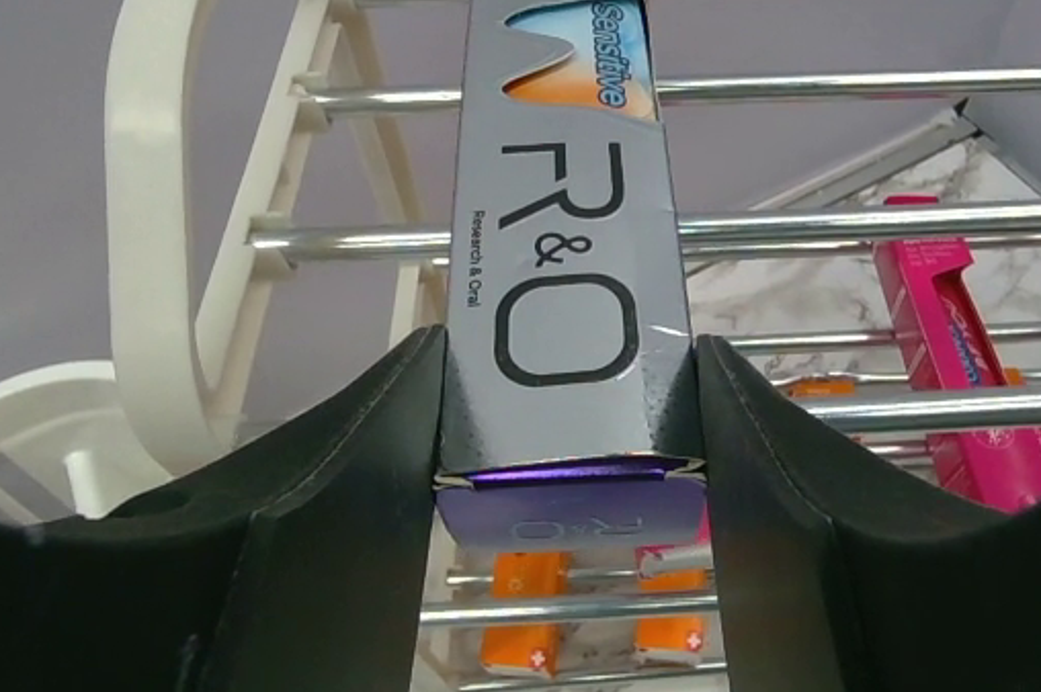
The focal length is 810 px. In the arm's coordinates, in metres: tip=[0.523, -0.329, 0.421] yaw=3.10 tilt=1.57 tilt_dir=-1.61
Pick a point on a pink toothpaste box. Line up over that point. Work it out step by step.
Pink toothpaste box: pixel (1003, 467)
Going straight down, the gripper lands at: (579, 352)
Offset right in the picture ~ 0.158 m
Offset up in the picture ~ 0.053 m, after correcting for the viewing angle (in raw pixels, the point is below the landing spot)
Picture right, in the arm's axes = (cos(yaw), sin(yaw)) = (cos(3.10), sin(3.10)) = (-0.999, 0.042)
Picture up, in the arm's axes = (-sin(yaw), cos(yaw)) = (-0.042, -0.999)
Move = offset right * picture right + offset up * picture up = 0.158 * (-0.999, 0.042) + 0.053 * (-0.042, -0.999) = (-0.160, -0.046) m
New position = tip + move = (0.523, -0.329) + (-0.160, -0.046) = (0.363, -0.375) m
Distance to move = sqrt((-0.160)**2 + (-0.046)**2) = 0.166 m
Already lined up (within 0.02 m)? 0.166 >= 0.02, so no
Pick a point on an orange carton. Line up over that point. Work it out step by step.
Orange carton: pixel (523, 650)
Going straight down, the gripper lands at: (579, 352)
Offset right in the picture ~ -0.038 m
Offset up in the picture ~ 0.026 m, after correcting for the viewing angle (in raw pixels, the point is below the landing spot)
Picture right, in the arm's axes = (cos(yaw), sin(yaw)) = (cos(3.10), sin(3.10)) = (-0.999, 0.042)
Picture up, in the arm's axes = (-sin(yaw), cos(yaw)) = (-0.042, -0.999)
Move = offset right * picture right + offset up * picture up = -0.038 * (-0.999, 0.042) + 0.026 * (-0.042, -0.999) = (0.037, -0.028) m
New position = tip + move = (0.523, -0.329) + (0.037, -0.028) = (0.560, -0.357) m
Distance to move = sqrt(0.037**2 + (-0.028)**2) = 0.046 m
Already lined up (within 0.02 m)? 0.046 >= 0.02, so no
